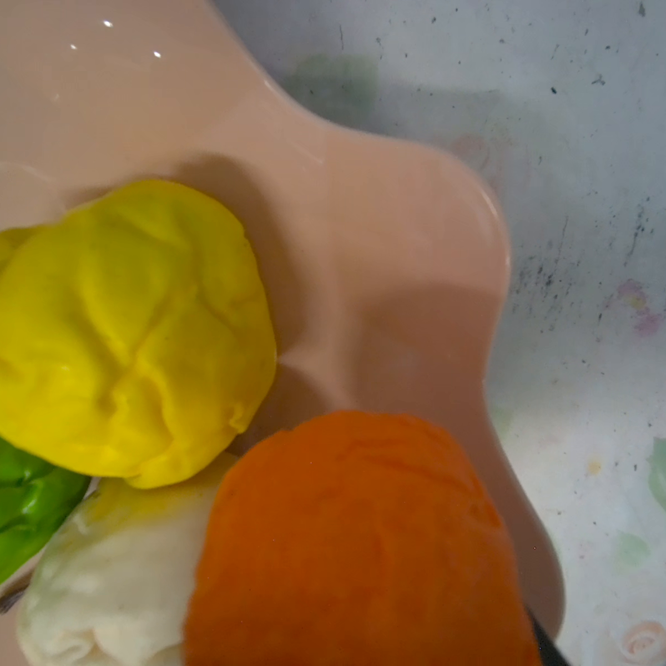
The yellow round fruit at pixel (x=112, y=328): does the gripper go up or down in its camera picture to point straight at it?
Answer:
Nudge it up.
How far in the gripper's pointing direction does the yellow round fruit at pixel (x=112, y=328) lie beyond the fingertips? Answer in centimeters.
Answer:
Estimated 0.6 cm.
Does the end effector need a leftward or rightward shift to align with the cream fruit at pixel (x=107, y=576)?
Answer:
From what I can see, left.
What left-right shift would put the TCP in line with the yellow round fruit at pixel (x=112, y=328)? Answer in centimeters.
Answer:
Looks like 4.9 cm to the left.
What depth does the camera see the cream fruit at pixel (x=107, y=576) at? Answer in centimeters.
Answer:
8.7 cm from the camera.
